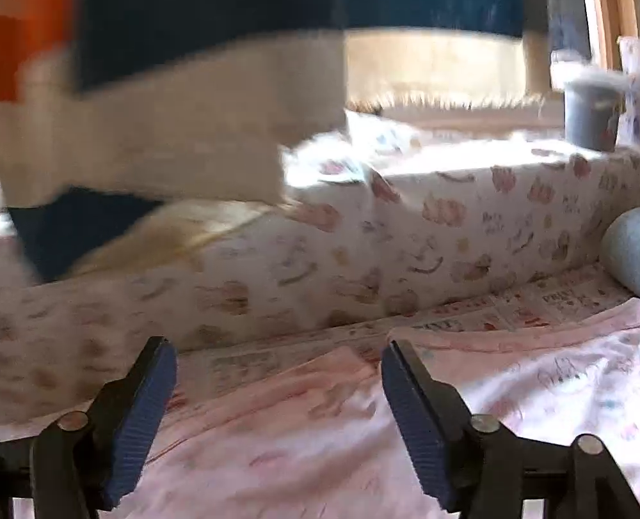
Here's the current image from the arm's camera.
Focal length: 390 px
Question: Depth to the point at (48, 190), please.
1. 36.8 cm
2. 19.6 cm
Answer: 2. 19.6 cm

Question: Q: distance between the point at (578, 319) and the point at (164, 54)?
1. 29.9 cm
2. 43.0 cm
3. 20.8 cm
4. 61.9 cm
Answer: 2. 43.0 cm

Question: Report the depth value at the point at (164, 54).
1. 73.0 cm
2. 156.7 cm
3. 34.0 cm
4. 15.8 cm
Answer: 4. 15.8 cm

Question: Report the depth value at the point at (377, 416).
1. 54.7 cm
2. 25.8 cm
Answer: 2. 25.8 cm

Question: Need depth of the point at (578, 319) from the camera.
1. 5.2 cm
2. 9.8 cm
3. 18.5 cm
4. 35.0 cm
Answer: 4. 35.0 cm

